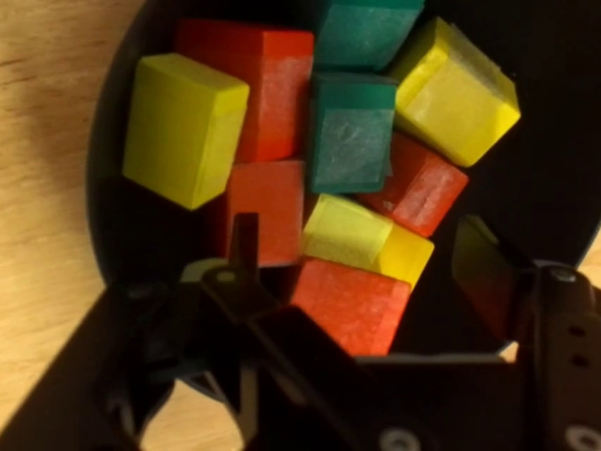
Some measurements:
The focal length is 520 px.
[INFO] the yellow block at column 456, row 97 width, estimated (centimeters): 4.5
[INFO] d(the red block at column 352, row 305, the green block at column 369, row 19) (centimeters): 9.8
